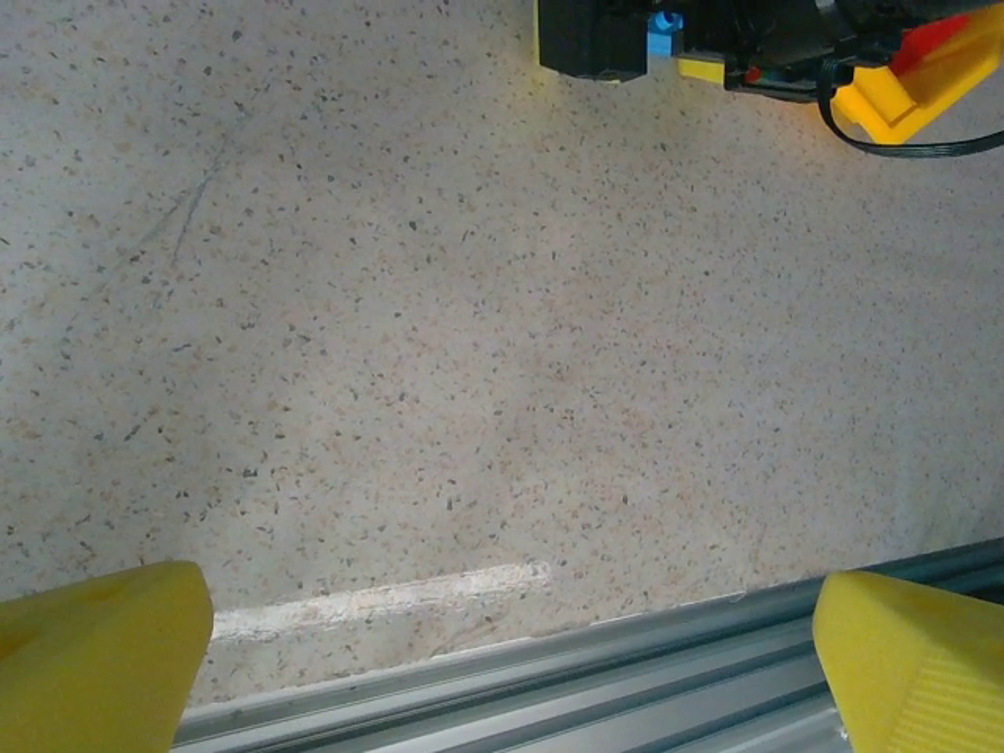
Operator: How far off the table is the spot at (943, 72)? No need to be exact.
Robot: Its height is 0.05 meters.
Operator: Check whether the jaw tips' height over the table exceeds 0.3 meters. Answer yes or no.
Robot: No.
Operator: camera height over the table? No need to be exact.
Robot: It's 0.25 meters up.
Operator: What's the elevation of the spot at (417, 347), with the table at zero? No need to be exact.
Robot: It's 0.00 meters up.
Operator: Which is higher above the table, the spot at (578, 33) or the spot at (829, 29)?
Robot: It's the spot at (829, 29).
